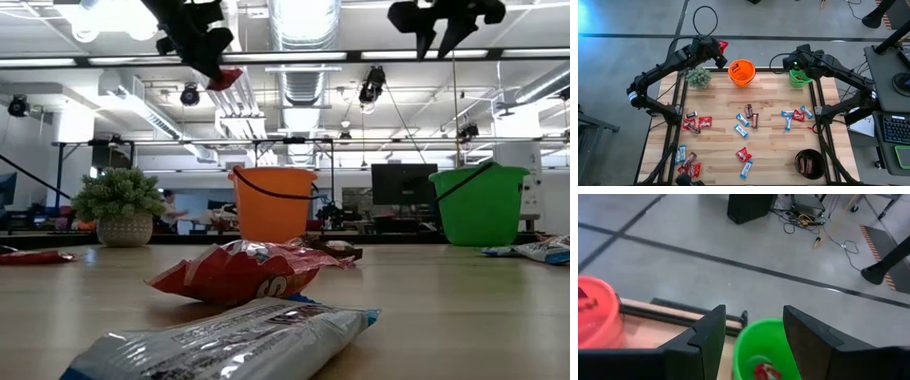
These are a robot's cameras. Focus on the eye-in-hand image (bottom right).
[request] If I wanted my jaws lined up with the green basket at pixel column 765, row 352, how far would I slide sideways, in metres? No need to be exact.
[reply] Something like 0.04 meters to the right.
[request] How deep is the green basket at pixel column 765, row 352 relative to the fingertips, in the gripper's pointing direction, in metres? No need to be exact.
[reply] Approx. 0.23 meters.
